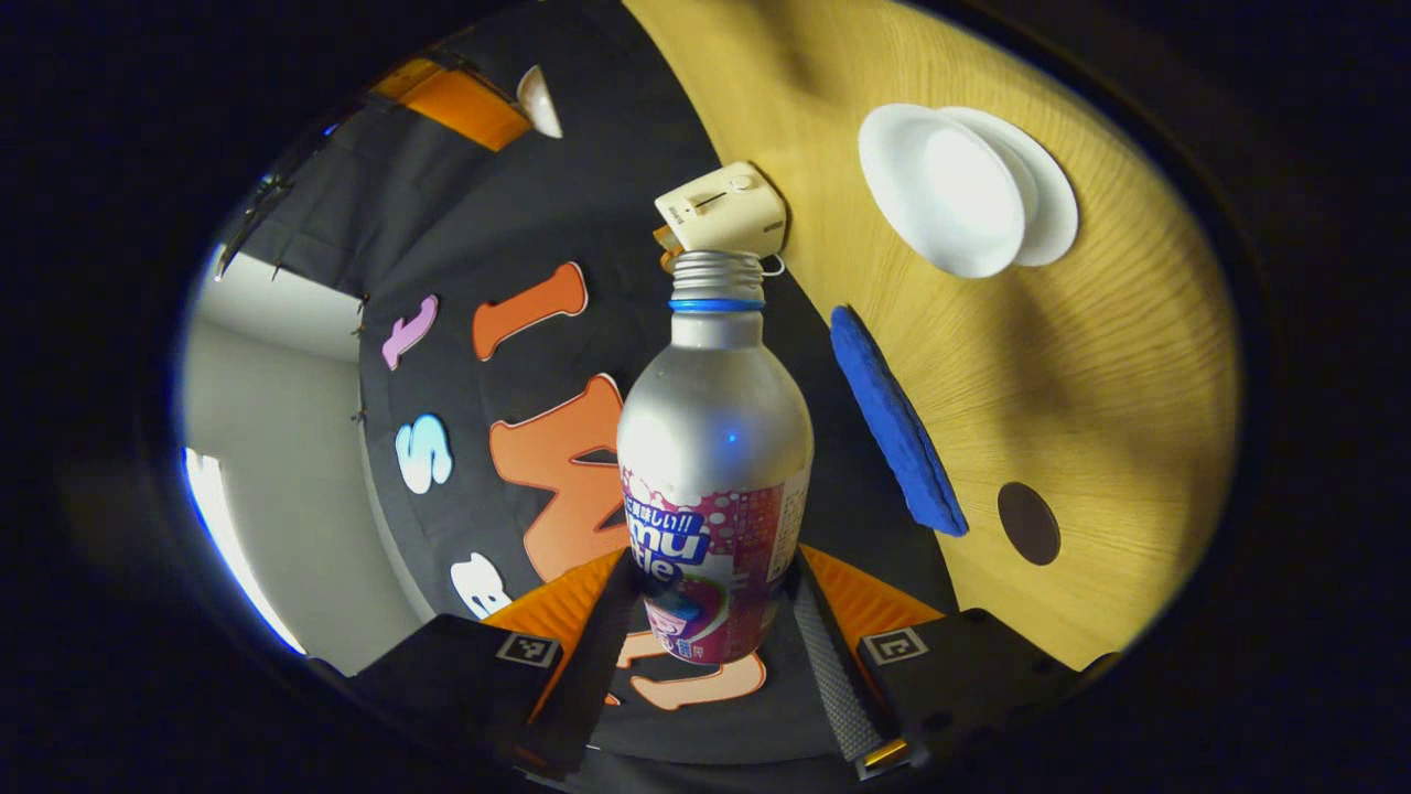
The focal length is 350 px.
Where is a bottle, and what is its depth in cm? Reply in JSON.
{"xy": [712, 426], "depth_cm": 9.2}
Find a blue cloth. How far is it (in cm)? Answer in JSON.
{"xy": [884, 395], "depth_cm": 38.7}
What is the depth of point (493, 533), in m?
0.573
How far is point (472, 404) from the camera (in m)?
0.650
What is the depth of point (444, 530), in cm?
60.5
